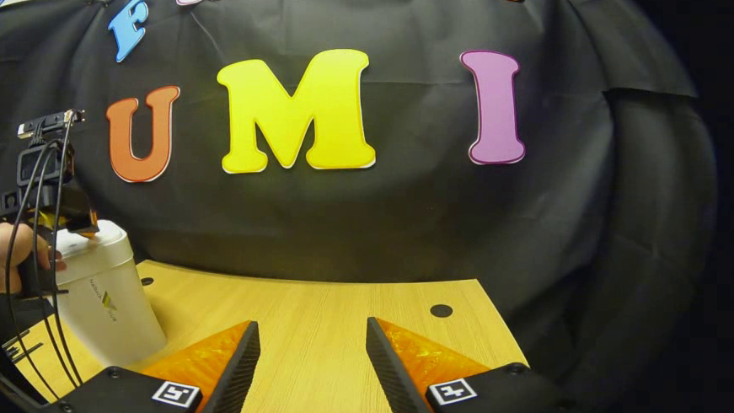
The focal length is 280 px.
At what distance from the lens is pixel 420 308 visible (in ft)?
2.00

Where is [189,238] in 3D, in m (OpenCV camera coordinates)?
(-0.481, 0.102, 0.617)

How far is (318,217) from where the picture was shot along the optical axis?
610 mm

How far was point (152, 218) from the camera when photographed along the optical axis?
58.0cm

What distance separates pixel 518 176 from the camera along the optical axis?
593 mm

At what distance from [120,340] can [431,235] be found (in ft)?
2.40

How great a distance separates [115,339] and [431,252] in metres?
0.75

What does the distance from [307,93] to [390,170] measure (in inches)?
10.27

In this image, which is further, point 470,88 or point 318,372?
point 470,88

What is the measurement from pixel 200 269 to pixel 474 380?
33.01 inches

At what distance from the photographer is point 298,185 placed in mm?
581

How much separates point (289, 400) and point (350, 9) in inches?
36.45

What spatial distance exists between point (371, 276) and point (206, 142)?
57.8cm

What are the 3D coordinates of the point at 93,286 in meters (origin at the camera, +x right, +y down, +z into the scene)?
(-0.419, 0.152, 0.238)

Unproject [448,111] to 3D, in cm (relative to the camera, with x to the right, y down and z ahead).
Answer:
(18.8, -23.1, 54.2)

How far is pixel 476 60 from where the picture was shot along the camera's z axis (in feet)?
1.68

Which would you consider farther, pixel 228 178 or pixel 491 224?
pixel 491 224

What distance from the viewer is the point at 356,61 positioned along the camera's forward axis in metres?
0.51

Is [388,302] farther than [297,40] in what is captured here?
Yes

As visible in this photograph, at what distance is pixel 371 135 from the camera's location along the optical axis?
21.80 inches

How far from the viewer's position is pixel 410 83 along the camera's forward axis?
0.53m
